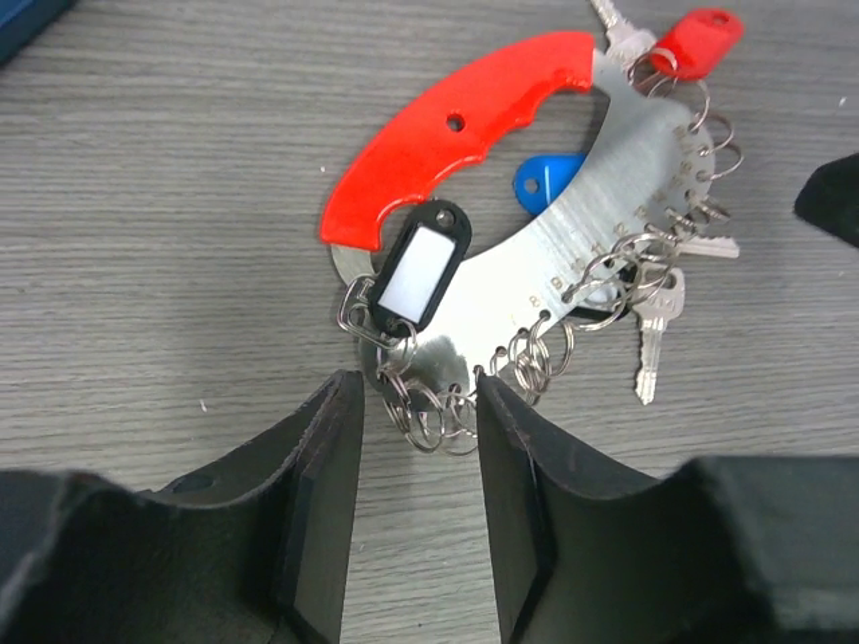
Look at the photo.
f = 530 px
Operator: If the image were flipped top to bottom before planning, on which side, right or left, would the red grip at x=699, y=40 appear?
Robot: Right
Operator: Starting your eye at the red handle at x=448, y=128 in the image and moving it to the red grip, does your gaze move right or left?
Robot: Right
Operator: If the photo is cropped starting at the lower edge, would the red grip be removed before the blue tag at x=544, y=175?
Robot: No
